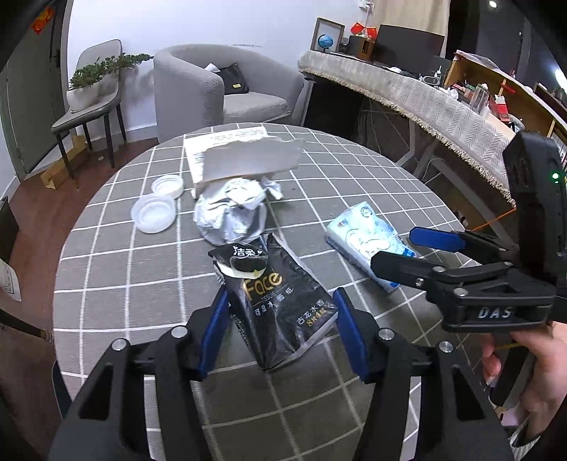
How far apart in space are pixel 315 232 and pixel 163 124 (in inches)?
42.29

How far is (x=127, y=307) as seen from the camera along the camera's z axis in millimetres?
112

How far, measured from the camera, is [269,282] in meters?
0.12

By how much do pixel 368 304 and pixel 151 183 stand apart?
0.23m

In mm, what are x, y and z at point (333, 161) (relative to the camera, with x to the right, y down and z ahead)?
(72, -102, 285)

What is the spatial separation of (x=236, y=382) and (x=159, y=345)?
5.9cm

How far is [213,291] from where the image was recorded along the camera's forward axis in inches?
5.33

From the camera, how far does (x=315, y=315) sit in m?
0.11

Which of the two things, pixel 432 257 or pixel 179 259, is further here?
pixel 432 257

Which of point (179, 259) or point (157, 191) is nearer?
point (179, 259)

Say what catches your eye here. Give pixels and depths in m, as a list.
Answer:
- torn grey cardboard box (245, 161): 0.136 m
- black tissue pack (280, 301): 0.114 m
- grey checked cloth (113, 284): 0.119 m
- crumpled white wrapper (232, 213): 0.139 m

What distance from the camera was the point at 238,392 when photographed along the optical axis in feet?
0.32

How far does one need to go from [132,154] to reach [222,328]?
151.9 centimetres

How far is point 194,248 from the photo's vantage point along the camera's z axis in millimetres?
154

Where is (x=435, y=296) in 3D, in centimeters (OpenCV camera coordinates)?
(7.9, 3.2, 8.8)

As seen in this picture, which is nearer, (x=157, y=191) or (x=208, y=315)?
(x=208, y=315)

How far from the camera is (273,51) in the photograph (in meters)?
1.13

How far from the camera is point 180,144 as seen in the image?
25.2 cm
